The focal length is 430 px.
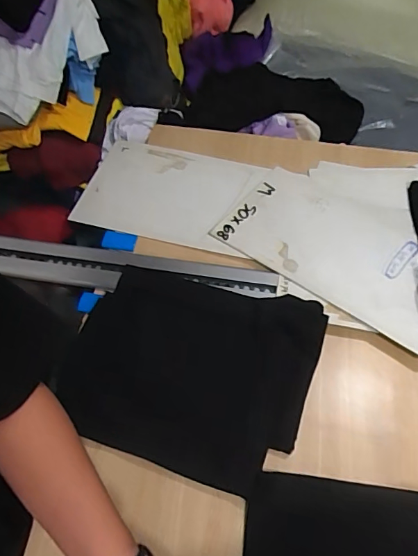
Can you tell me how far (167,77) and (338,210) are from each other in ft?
1.975

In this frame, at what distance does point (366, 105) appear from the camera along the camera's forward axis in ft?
4.104

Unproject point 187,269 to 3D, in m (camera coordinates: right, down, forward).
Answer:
(-0.041, -0.017, 0.840)

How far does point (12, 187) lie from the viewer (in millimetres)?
1021

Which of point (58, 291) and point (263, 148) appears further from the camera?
point (263, 148)

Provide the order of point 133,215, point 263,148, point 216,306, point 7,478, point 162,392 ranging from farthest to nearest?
point 263,148 → point 133,215 → point 216,306 → point 162,392 → point 7,478

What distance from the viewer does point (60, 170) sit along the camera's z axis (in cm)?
99.9

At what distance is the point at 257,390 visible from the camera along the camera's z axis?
0.722 m

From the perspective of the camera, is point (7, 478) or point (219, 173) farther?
point (219, 173)

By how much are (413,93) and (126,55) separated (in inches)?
32.13

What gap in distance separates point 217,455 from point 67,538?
30.0 centimetres

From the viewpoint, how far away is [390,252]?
2.787 feet

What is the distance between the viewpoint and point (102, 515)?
41.9 centimetres

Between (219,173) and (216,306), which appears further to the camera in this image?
(219,173)

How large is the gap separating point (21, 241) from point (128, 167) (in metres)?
0.293

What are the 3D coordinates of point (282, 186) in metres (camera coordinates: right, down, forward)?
(0.163, -0.205, 0.957)

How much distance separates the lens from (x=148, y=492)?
647 millimetres

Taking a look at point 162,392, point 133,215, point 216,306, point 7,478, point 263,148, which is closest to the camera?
point 7,478

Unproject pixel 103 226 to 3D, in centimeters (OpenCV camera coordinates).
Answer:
(-22.2, -10.9, 90.3)

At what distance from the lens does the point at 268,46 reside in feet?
4.308

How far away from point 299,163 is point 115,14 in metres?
0.584

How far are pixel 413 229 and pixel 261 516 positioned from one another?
62.4 centimetres

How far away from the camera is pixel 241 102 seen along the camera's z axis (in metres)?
1.325
